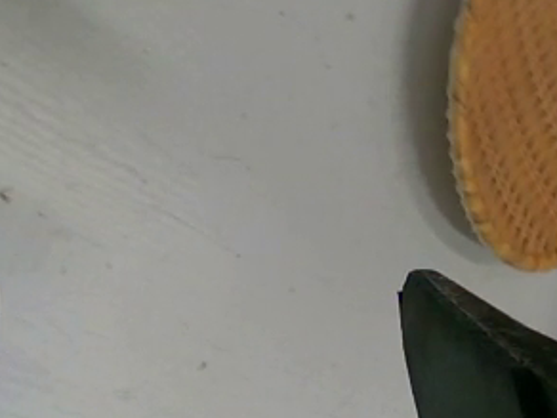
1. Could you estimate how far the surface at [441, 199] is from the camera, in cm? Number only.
33.4
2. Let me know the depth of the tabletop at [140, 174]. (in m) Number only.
0.227
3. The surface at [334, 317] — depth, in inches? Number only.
11.7
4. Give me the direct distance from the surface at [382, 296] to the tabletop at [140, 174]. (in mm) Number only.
131
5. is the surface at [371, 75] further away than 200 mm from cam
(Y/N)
Y
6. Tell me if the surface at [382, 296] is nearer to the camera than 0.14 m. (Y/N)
N
